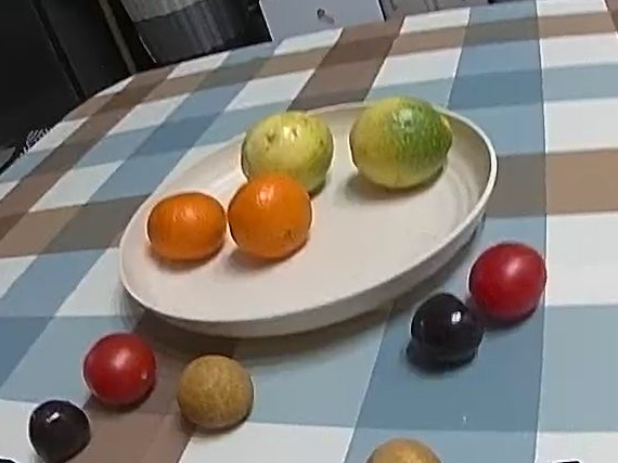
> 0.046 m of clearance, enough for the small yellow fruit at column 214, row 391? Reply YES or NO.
YES.
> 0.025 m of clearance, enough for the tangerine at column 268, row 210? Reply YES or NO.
NO.
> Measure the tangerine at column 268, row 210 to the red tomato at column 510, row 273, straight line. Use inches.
4.7
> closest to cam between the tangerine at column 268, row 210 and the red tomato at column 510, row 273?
red tomato
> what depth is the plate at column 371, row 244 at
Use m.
0.320
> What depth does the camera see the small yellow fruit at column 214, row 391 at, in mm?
244
